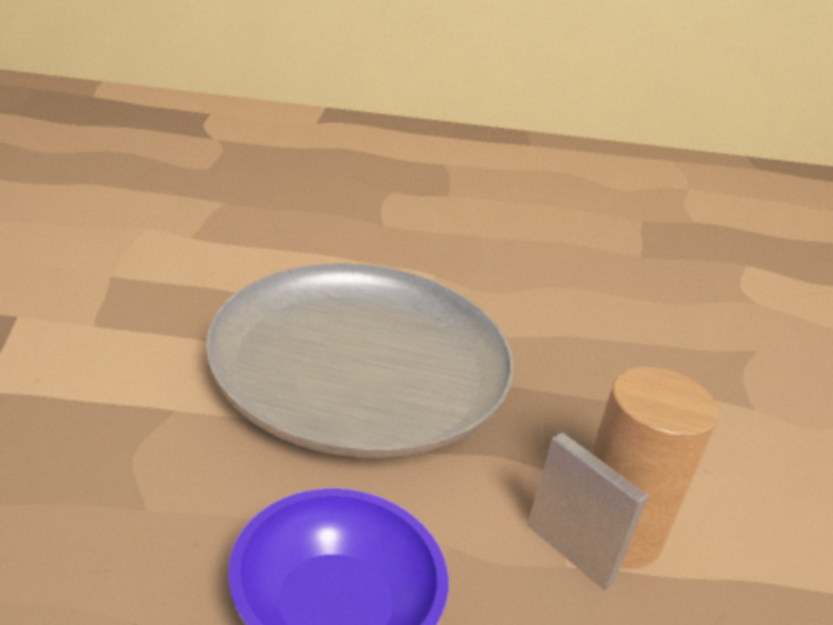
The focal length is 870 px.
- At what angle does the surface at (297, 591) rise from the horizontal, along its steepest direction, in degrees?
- approx. 0°
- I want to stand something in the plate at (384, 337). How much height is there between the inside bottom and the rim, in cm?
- approx. 1.5 centimeters
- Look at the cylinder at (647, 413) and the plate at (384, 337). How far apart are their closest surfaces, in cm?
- approx. 5.7 centimeters
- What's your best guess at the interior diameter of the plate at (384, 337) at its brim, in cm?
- approx. 16.8 centimeters
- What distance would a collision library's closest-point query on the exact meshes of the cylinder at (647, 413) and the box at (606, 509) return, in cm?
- approx. 0.4 centimeters
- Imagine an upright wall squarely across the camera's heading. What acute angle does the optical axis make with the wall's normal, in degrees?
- approx. 34°
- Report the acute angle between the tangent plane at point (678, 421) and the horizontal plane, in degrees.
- approx. 0°
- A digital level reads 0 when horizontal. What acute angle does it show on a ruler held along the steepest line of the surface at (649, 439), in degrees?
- approx. 90°
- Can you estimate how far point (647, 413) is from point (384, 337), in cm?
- approx. 19.4 centimeters
